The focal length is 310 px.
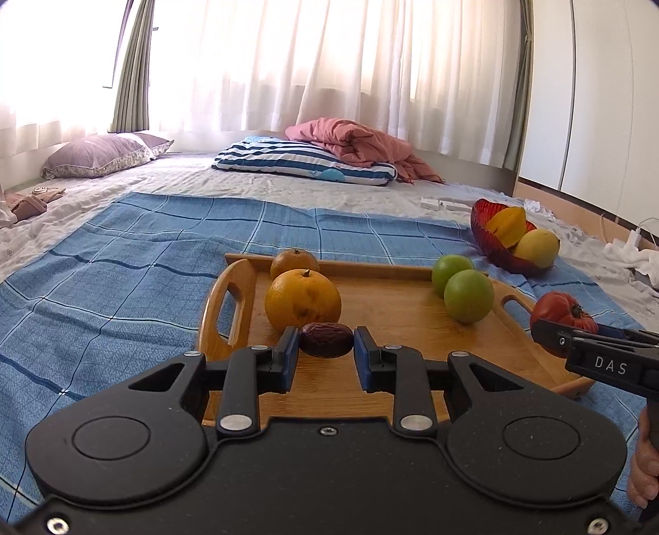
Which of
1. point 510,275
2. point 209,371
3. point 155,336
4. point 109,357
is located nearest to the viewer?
point 209,371

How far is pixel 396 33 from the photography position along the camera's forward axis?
1.349 meters

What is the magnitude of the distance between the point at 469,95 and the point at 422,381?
77.38 inches

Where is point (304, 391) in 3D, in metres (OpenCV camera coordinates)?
(-0.018, 0.100, 0.219)

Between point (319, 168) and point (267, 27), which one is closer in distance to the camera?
point (319, 168)

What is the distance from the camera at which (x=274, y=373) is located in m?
0.094

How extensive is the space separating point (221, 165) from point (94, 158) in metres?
0.535

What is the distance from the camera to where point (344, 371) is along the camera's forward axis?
243 mm

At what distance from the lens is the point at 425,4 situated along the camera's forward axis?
4.185 ft

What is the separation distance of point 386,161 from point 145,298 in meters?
1.082

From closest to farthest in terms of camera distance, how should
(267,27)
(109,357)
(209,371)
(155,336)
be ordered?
(209,371) < (109,357) < (155,336) < (267,27)

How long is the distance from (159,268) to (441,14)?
1.974 meters

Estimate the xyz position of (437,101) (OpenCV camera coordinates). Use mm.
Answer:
(637, -924, 1550)

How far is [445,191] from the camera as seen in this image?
126.1 centimetres

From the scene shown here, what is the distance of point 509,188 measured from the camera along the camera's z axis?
5.525 ft

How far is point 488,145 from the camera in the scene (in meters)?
1.649

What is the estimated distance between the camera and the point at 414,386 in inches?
2.99

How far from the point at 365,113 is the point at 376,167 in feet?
2.134

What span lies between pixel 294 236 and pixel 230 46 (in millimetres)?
1449

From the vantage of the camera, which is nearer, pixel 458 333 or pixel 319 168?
pixel 458 333

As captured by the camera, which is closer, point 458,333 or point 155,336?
point 155,336

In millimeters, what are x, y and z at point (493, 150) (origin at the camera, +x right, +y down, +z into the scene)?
(1050, -694, 1662)

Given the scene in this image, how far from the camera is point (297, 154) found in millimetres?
1121
